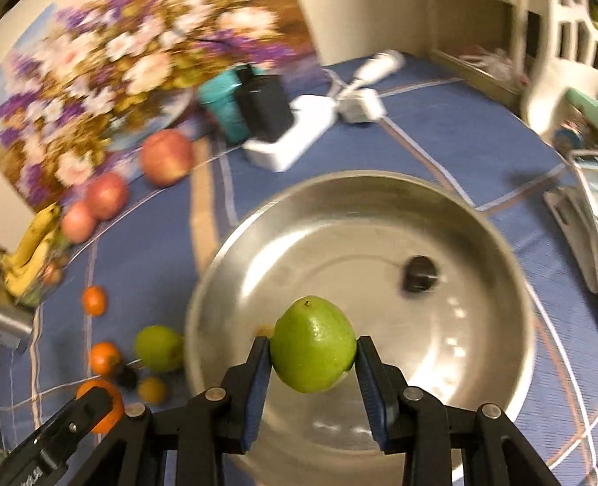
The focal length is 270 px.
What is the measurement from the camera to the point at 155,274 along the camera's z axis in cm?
25.2

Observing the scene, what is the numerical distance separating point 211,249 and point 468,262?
217 mm

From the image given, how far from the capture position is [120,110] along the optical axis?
1.011 ft

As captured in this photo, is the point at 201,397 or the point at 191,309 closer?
the point at 201,397

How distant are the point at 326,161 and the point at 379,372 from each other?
23.0 cm

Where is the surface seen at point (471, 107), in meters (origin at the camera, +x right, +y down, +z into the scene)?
(0.225, -0.190, 0.273)

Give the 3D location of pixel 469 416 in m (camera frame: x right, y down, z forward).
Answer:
(0.055, 0.054, 0.060)

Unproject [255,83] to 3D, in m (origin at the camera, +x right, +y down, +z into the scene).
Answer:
(-0.042, -0.152, 0.221)

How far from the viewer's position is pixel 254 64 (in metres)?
0.33

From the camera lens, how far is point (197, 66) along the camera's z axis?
1.017ft

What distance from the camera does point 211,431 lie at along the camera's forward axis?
57mm

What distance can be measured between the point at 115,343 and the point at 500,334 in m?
0.35

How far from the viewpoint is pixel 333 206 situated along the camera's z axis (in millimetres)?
218

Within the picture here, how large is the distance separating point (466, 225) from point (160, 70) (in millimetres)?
420

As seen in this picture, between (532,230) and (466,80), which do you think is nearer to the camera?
(532,230)

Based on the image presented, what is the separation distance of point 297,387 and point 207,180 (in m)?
0.27

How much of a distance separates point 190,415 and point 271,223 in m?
0.17

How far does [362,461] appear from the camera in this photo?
0.12 meters

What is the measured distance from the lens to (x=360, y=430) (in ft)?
0.45

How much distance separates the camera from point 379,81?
1.149 ft

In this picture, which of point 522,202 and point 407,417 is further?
point 522,202

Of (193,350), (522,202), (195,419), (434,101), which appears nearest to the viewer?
(195,419)

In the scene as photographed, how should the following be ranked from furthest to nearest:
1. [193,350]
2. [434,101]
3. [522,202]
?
[434,101] > [522,202] > [193,350]
